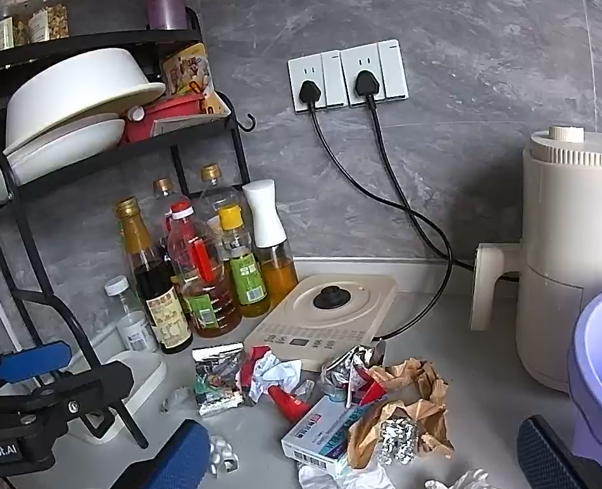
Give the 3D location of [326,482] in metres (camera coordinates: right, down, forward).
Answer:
(0.018, 0.211, 0.300)

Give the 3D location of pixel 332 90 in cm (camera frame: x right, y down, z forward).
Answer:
(3.9, -22.9, 54.4)

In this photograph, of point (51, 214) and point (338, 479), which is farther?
point (51, 214)

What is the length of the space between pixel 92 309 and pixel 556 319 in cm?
65.0

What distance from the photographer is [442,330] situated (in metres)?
0.488

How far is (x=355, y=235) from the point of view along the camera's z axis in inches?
24.91

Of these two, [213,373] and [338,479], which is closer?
[338,479]

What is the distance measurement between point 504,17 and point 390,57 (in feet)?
0.549

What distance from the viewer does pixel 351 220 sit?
62.7cm

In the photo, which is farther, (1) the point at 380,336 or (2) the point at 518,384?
(1) the point at 380,336

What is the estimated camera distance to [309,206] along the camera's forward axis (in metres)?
0.653

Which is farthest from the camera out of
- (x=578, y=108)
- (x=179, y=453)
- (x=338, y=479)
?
(x=578, y=108)

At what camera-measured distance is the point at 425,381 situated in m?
0.382

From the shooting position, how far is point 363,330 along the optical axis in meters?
0.483

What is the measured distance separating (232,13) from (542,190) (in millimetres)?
558

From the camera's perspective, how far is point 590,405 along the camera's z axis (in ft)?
0.460

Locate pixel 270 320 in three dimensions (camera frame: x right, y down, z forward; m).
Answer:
(-0.046, 0.110, 0.563)

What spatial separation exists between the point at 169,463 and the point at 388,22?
0.559 m

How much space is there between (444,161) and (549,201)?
24.8 centimetres

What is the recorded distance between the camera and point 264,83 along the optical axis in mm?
601

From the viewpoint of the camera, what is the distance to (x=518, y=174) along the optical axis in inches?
18.59

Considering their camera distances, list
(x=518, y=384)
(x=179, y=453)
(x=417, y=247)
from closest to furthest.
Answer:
(x=179, y=453) < (x=518, y=384) < (x=417, y=247)

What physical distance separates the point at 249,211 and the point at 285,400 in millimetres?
339
